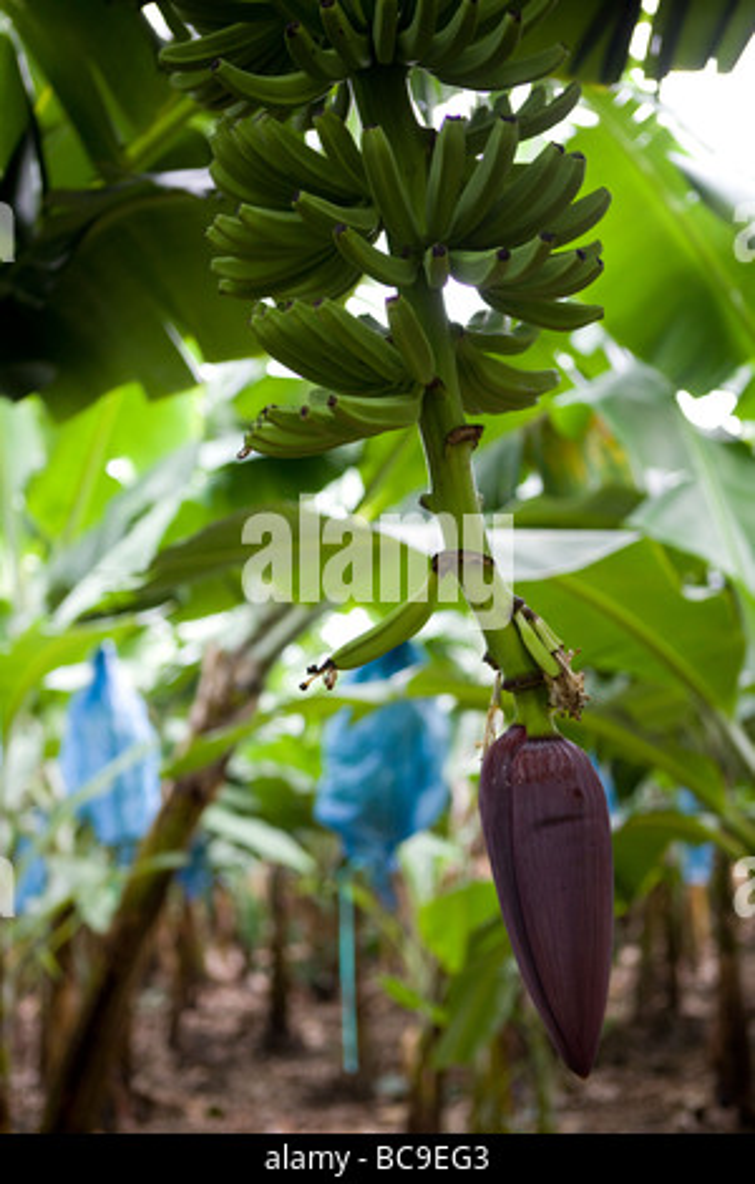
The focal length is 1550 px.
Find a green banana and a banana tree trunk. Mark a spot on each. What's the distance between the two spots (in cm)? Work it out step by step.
Green banana: pixel (318, 351), depth: about 155.3 cm
Banana tree trunk: pixel (149, 888), depth: about 443.4 cm
Gap across the image: about 123.9 cm
Depth gap = 443.4 - 155.3 = 288.1 cm
Total distance = sqrt(gap across the image^2 + depth gap^2) = sqrt(123.9^2 + 288.1^2) = 313.6 cm
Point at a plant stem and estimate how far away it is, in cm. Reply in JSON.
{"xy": [451, 414], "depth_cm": 146.1}
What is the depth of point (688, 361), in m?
3.752
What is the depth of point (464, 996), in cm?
536.8
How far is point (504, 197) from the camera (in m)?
1.644
